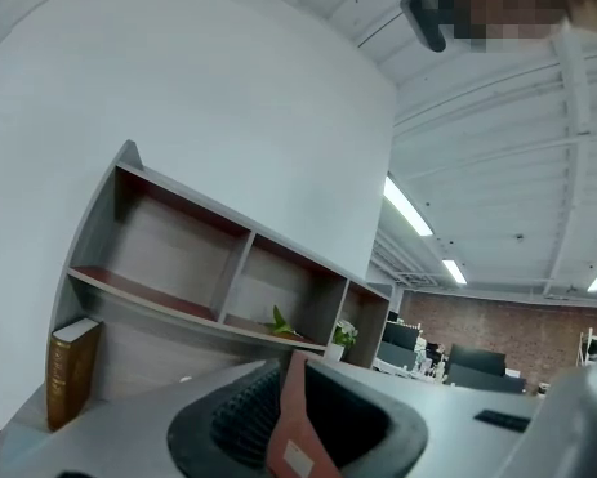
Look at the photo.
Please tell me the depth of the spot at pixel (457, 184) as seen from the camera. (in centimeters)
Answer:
189.4
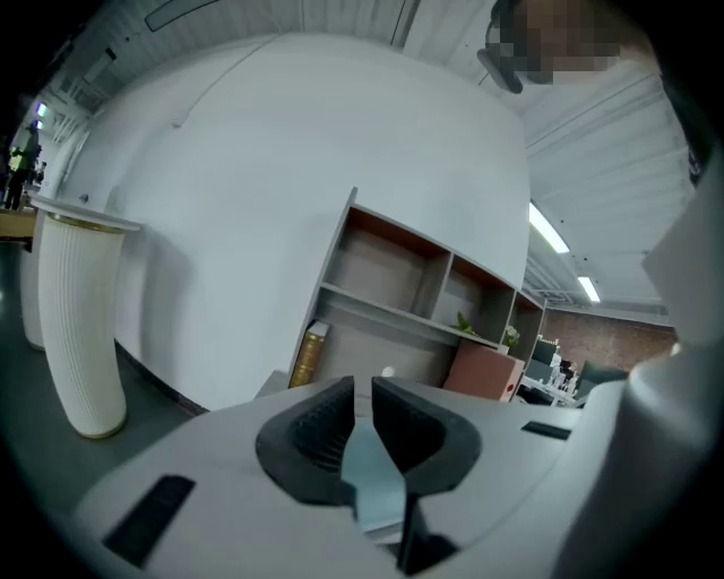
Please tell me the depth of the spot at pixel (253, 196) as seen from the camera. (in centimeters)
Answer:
47.8
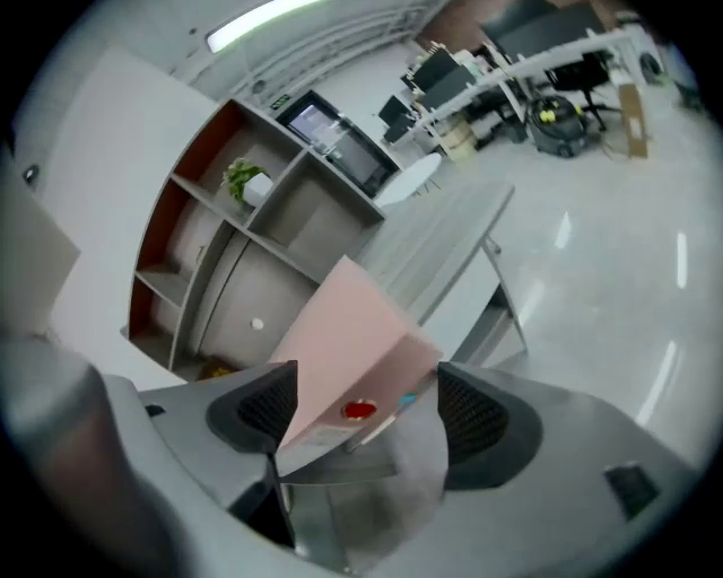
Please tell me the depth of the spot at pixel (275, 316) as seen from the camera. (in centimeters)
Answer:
56.9
